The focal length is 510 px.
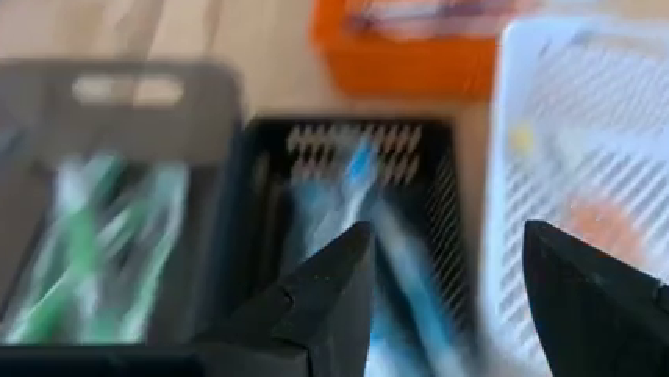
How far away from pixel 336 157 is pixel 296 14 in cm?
17.8

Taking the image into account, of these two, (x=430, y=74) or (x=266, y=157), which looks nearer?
(x=266, y=157)

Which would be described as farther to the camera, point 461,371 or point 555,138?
point 555,138

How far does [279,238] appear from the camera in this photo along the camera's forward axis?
282 mm

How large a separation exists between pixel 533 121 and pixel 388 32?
0.410 feet

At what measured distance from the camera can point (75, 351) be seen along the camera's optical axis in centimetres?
3.8

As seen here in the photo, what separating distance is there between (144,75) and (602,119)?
0.906 ft

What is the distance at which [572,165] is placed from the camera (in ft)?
1.015

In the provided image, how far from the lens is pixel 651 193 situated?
0.295 meters

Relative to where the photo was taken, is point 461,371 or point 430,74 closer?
point 461,371

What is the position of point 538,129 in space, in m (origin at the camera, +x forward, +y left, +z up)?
(0.315, -0.133, 0.039)

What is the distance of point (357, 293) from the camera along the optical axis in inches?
3.28

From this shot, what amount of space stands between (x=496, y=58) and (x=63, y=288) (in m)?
0.262

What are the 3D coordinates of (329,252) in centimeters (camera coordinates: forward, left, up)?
(8.8, 0.1, -1.1)

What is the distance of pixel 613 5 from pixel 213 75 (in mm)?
342

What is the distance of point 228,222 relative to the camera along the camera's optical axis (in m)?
0.240

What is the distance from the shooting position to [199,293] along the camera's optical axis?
225mm

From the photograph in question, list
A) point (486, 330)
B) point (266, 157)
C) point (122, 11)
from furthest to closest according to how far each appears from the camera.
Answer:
point (122, 11), point (266, 157), point (486, 330)

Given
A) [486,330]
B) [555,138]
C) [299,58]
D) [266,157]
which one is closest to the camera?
[486,330]

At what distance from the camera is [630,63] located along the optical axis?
0.891 ft

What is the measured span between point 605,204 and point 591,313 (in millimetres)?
254

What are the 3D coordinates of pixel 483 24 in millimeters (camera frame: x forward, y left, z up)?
(319, -99, 109)

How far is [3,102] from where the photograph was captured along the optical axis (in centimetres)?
27.7
